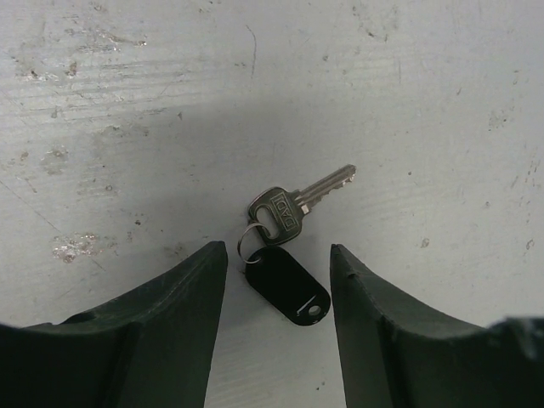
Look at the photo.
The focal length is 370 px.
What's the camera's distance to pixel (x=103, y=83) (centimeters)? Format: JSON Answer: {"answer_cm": 13.3}
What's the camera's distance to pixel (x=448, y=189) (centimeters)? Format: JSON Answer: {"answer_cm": 18.6}
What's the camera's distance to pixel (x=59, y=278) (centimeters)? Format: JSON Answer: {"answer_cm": 14.2}
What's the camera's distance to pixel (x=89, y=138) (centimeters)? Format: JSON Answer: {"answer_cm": 13.6}
